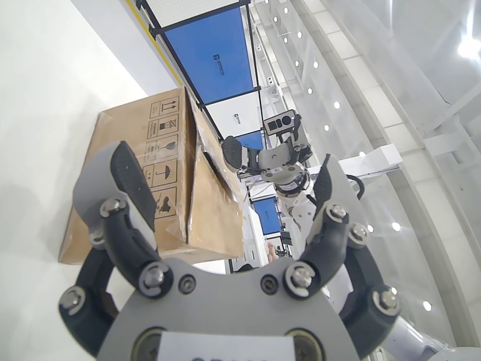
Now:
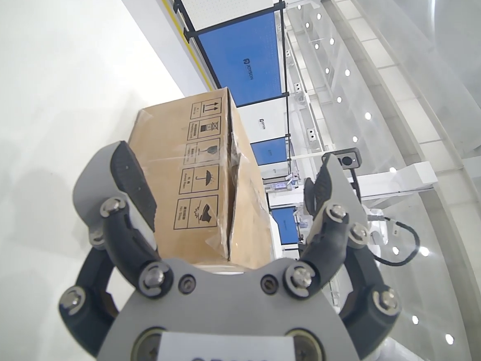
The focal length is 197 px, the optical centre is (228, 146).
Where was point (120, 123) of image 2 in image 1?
[79, 127]
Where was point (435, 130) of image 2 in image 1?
[398, 115]
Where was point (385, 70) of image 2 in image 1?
[350, 61]
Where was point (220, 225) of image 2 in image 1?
[178, 213]
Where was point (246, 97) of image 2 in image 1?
[219, 93]
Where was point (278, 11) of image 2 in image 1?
[243, 6]
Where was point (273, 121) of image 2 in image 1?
[248, 115]
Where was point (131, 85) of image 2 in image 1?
[89, 88]
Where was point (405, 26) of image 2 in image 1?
[366, 17]
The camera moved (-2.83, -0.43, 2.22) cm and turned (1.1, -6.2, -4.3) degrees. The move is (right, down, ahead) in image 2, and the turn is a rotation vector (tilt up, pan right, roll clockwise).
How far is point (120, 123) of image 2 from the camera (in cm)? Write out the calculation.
Match in image 1: (79, 127)
Lens distortion: too large to triangulate
Depth ≈ 29.5 cm
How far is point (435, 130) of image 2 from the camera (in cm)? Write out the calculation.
Match in image 1: (398, 115)
Lens distortion: too large to triangulate
Depth ≈ 425.9 cm
